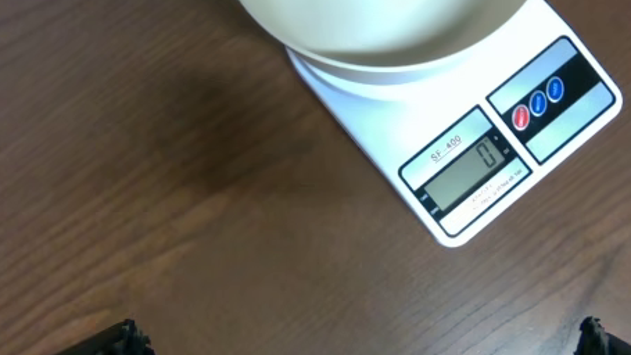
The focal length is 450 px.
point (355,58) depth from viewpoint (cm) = 28
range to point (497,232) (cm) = 28
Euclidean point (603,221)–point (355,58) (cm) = 19
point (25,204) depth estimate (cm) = 34
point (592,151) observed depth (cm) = 28
